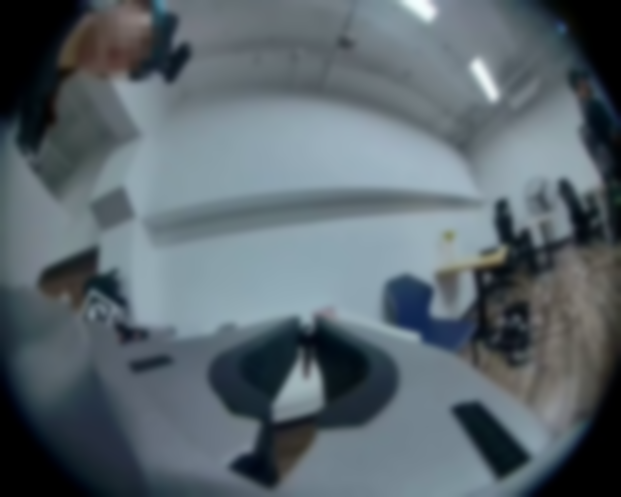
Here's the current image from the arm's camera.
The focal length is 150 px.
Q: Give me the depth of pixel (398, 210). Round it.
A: 51 in.
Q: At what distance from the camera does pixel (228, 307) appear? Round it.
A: 30 in.
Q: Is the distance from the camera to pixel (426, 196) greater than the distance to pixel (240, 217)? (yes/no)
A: Yes.
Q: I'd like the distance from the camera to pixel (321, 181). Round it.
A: 37 in.
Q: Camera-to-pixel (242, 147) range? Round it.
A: 35 in.
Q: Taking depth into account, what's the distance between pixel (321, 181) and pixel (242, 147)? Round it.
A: 25 in.
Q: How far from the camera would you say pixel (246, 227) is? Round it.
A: 36 in.
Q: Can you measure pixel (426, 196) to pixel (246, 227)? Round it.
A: 73 in.
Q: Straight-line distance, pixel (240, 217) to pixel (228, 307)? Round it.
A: 22 in.
